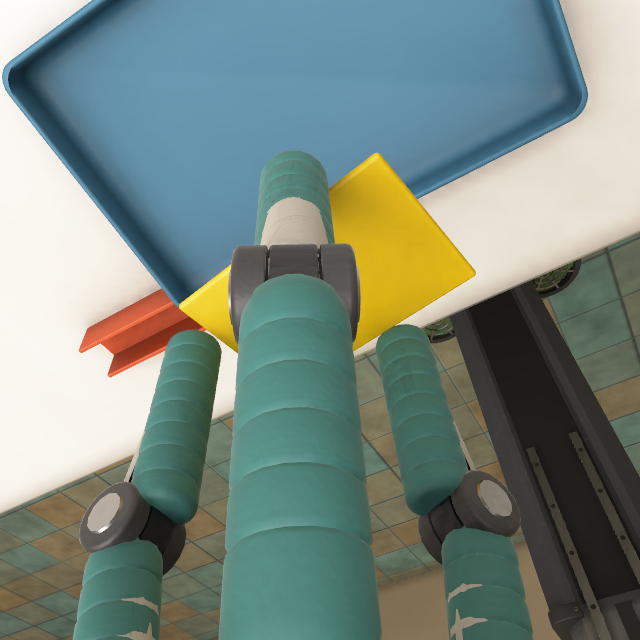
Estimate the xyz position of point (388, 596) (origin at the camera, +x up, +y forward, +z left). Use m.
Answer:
(-1.112, 2.352, -0.275)

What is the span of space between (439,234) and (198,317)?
60 millimetres

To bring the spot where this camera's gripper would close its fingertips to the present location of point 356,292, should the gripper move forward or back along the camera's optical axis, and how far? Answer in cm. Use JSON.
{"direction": "back", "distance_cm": 6.0}

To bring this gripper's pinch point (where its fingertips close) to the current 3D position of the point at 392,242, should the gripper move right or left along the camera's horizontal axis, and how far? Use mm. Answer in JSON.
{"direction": "right", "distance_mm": 21}

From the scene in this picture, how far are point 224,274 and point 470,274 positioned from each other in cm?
5.7

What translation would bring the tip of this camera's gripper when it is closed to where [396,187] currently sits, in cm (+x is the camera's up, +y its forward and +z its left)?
(2.9, -1.0, -2.1)

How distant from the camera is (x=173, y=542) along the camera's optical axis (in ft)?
0.372

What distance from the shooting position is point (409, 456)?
0.119 m

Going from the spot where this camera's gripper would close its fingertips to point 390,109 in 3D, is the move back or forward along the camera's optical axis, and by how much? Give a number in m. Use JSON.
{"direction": "forward", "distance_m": 0.140}

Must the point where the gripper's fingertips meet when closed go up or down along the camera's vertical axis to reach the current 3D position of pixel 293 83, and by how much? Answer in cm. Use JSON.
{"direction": "up", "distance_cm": 11.0}

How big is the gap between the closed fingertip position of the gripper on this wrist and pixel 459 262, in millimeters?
40

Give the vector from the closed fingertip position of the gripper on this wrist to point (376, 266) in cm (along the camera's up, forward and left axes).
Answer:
(1.4, 0.2, -1.8)

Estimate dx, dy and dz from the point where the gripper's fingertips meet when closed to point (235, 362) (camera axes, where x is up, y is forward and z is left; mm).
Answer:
(-27, 265, 52)

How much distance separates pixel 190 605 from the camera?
243.6cm

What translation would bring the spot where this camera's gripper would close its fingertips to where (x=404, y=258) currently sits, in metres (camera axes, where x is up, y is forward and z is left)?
(0.016, 0.001, -0.024)

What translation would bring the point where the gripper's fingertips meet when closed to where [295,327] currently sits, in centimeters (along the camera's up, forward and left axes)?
(0.1, -6.8, -0.2)

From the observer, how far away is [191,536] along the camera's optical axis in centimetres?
209.9

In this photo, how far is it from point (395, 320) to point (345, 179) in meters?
0.040

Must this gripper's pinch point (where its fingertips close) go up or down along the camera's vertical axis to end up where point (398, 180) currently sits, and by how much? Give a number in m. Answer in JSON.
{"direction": "up", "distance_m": 0.031}

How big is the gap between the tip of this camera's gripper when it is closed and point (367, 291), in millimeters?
20
